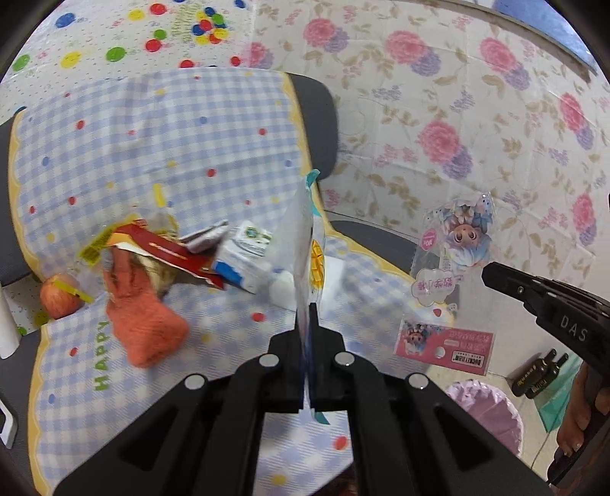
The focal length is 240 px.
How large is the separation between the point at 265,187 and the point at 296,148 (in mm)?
108

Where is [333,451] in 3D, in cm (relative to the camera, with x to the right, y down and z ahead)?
(2.6, 17.1, 15.4)

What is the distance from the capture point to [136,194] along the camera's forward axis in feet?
0.92

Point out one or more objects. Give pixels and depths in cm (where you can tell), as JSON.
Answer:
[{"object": "pink header card", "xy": [446, 345], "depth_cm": 15.6}, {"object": "apple", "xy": [59, 294]}, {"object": "purple-lined bin", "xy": [484, 412]}, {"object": "clear dried-mango bag", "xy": [303, 244]}, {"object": "red wrapper", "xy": [168, 248], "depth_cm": 26.0}, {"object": "checked blue cloth", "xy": [153, 145], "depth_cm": 28.3}]

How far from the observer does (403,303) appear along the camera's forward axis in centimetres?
29.3

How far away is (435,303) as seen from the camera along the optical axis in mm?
175

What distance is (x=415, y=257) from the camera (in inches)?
7.80

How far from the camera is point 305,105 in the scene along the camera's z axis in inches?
17.06

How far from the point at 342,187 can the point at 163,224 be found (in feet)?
1.62

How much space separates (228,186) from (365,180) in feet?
1.26

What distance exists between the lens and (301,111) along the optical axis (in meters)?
0.43

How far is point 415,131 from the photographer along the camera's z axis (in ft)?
1.57

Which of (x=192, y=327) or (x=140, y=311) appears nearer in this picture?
(x=140, y=311)

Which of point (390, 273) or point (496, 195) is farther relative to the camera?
point (496, 195)

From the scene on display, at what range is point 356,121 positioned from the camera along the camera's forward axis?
0.54 meters

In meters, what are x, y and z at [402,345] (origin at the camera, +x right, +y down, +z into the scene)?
(0.087, 0.079, 0.186)

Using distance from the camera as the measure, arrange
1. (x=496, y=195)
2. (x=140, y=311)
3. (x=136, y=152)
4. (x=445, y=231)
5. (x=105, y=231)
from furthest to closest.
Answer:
(x=496, y=195) → (x=136, y=152) → (x=105, y=231) → (x=140, y=311) → (x=445, y=231)

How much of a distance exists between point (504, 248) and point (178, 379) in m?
0.73
